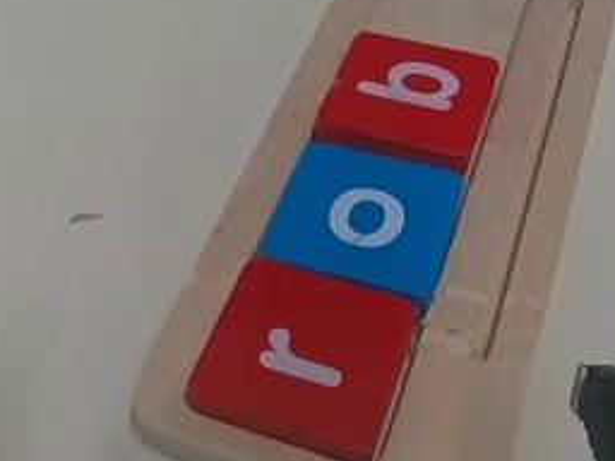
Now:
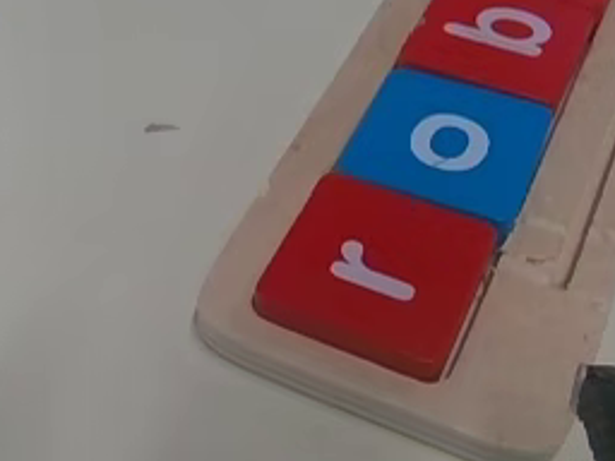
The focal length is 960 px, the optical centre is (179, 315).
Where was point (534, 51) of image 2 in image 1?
[443, 114]
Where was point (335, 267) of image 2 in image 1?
[263, 357]
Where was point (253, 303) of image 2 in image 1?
[187, 397]
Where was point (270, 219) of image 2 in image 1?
[198, 307]
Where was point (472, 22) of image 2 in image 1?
[382, 85]
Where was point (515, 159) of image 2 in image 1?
[430, 229]
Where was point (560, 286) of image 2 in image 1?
[481, 356]
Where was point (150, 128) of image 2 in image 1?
[75, 214]
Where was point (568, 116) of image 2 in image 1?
[479, 179]
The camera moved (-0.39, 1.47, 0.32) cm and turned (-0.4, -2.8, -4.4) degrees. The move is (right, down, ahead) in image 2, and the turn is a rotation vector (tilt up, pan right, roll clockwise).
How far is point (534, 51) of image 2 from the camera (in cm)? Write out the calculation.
In image 1: (443, 114)
Lens distortion: small
Corrected for the turn = (443, 114) rotated by (0.4, 2.8, 4.4) degrees = (510, 127)
Shift in y = 127 - 51 = 76 px
Pixels from centre = 127 - 315 = -188 px
Depth = (focal length * move down - pixels from centre * move ahead) / shift = (960 * 1.47 - (-188) * 0.32) / 76 = (1411.2 - (-60.16)) / 76 = 1471.36 / 76 = 19.4 cm
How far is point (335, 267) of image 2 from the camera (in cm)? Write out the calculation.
In image 1: (263, 357)
Lens distortion: small
Corrected for the turn = (263, 357) rotated by (0.4, 2.8, 4.4) degrees = (307, 359)
Shift in y = 359 - 267 = 92 px
Pixels from centre = 359 - 315 = 44 px
Depth = (focal length * move down - pixels from centre * move ahead) / shift = (960 * 1.47 - 44 * 0.32) / 92 = (1411.2 - 14.08) / 92 = 1397.12 / 92 = 15.2 cm
